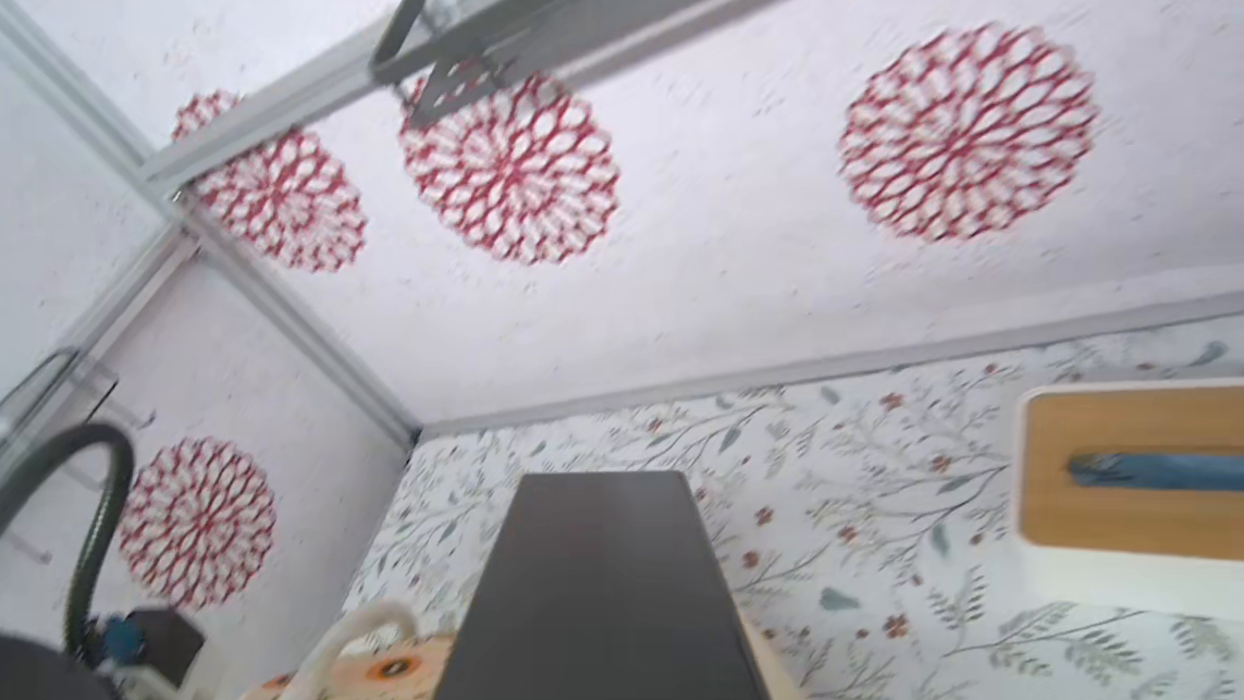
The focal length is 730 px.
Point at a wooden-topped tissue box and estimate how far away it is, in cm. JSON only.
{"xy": [1208, 505], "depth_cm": 41.7}
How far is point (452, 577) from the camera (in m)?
0.793
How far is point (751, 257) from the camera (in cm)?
68.0
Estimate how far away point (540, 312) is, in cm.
80.3
